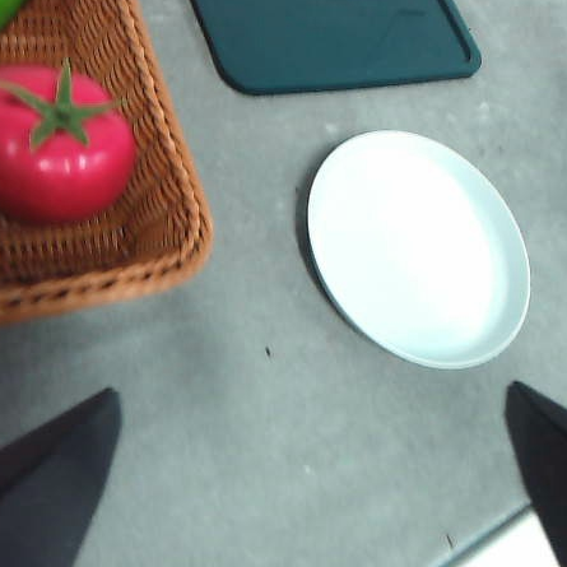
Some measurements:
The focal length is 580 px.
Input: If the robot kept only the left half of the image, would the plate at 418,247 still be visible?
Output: no
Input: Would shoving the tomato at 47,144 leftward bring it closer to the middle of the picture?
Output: no
